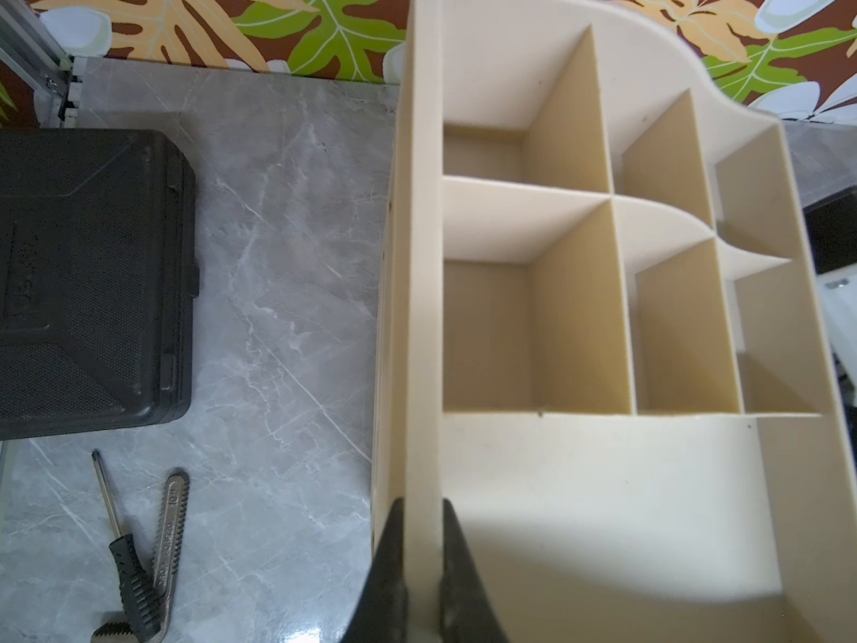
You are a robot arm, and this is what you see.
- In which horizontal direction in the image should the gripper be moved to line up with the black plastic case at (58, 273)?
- left
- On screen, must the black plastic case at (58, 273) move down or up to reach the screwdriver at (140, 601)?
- down
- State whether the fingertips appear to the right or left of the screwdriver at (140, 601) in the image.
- right
